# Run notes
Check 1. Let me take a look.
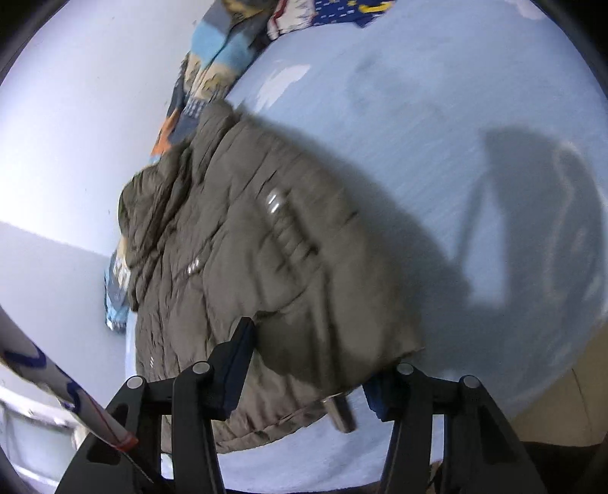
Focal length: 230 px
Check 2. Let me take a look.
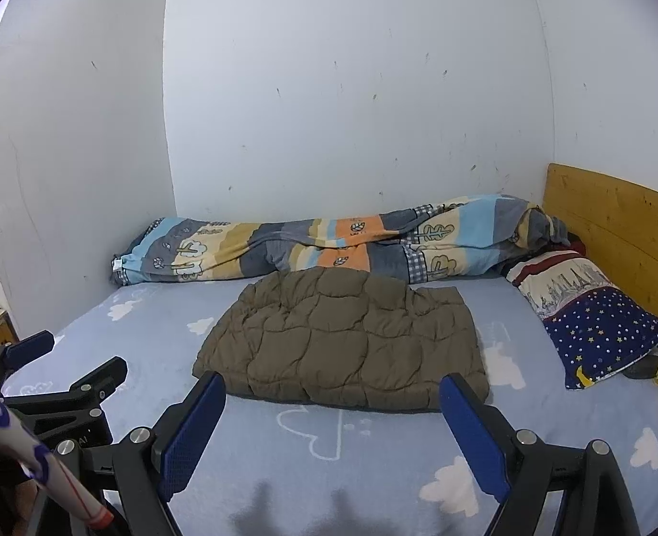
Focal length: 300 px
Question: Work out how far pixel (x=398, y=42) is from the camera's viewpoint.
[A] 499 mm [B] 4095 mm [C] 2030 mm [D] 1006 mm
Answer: D

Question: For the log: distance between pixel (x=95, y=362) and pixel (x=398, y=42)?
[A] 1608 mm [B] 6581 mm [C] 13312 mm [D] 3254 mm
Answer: A

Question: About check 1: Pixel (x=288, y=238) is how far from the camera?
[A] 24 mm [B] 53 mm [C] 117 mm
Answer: C

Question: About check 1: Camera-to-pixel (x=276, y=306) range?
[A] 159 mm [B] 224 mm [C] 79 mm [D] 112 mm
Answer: D

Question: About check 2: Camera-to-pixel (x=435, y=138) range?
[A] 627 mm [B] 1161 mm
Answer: B

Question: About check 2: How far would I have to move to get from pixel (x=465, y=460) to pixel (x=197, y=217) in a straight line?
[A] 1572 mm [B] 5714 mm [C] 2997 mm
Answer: A

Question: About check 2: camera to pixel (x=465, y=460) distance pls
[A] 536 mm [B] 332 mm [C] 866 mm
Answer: B

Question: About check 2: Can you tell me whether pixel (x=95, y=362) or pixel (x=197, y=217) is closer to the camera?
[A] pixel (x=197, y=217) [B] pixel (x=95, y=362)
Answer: B

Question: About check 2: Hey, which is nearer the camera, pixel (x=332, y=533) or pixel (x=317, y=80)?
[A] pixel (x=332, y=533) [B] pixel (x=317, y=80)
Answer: A

